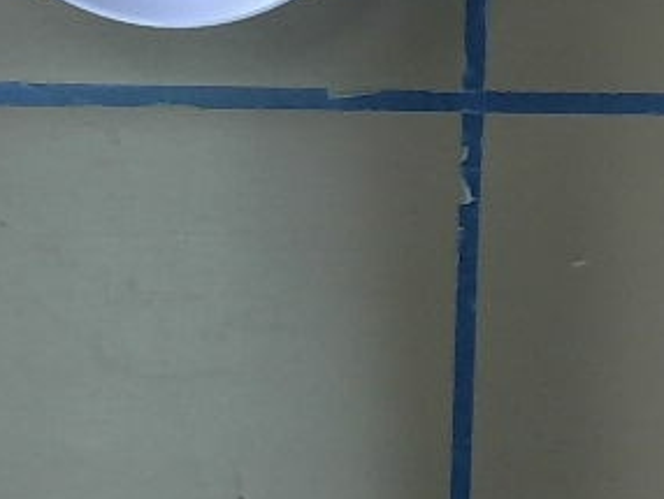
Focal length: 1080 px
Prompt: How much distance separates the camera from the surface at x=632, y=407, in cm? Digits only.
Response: 51.5

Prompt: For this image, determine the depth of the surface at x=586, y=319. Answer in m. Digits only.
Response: 0.504

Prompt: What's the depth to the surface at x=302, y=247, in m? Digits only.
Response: 0.492

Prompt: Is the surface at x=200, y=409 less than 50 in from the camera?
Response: yes

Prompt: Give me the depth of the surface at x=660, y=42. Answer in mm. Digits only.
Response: 475

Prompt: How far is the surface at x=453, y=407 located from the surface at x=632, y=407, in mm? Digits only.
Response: 85

